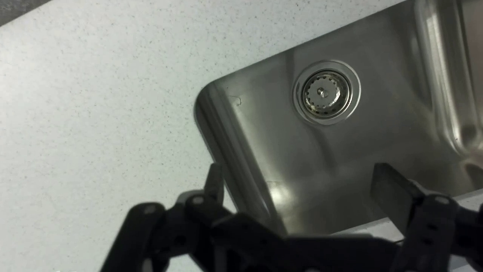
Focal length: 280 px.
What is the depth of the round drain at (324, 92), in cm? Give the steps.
True span ≈ 11.6 cm
Endpoints: (293, 92), (360, 92)
Apparent span = 360 - 293 = 67 px
Distance from the camera = focal length · true span / apparent span = 280 · 11.6 / 67 = 48.5 cm
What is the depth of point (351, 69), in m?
0.477
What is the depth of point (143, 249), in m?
0.088
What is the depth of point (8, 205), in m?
0.405
